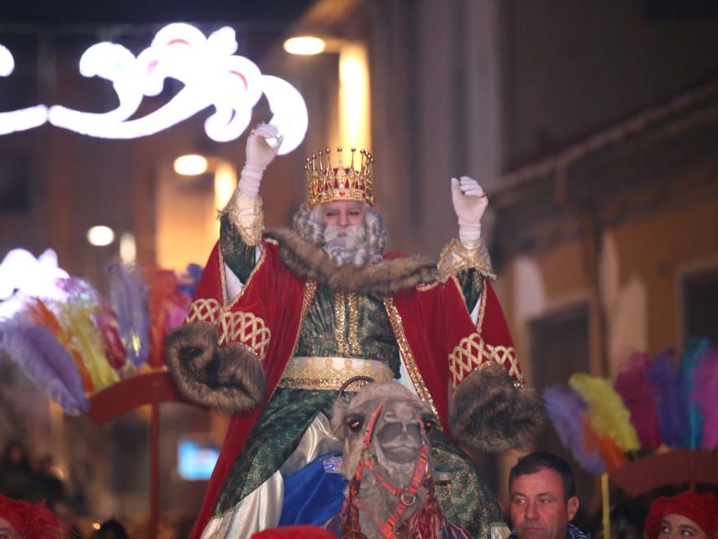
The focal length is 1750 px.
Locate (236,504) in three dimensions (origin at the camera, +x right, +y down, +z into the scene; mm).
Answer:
(-512, 979, 7311)

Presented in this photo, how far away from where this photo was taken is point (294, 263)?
8.00 meters

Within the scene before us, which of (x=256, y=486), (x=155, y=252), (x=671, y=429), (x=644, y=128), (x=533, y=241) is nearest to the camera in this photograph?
(x=256, y=486)

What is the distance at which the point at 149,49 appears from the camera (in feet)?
37.5

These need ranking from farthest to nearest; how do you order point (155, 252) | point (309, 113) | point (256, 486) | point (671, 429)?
point (155, 252) → point (309, 113) → point (671, 429) → point (256, 486)

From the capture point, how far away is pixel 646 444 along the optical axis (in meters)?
9.64

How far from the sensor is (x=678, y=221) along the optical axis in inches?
564

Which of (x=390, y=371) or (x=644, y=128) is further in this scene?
(x=644, y=128)

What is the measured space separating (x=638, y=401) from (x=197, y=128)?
2126cm

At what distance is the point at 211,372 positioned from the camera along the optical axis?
25.0ft

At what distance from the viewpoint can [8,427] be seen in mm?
19022

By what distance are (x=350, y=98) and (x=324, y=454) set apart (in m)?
12.4

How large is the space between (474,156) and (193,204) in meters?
13.9

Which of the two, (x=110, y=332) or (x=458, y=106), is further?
(x=458, y=106)

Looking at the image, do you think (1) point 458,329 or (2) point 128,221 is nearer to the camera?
(1) point 458,329

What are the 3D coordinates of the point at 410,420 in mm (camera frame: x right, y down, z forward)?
(189, 551, 6407)

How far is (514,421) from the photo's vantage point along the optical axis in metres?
7.79

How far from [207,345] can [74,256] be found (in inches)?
752

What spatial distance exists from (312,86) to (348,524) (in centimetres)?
1492

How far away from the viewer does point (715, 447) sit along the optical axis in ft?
30.6

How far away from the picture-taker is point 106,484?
1122 inches

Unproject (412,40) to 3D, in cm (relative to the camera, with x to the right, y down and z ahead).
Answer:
(59, -254, 1942)

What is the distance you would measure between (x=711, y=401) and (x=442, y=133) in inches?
375
